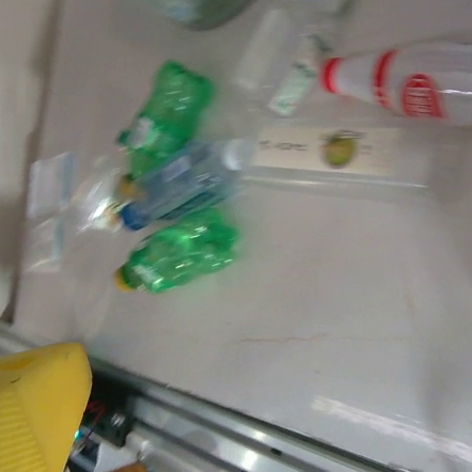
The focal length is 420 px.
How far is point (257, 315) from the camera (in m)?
0.396
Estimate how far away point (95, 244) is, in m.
0.581
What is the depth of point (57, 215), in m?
0.649
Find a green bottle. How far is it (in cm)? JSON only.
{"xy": [191, 248], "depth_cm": 39.0}
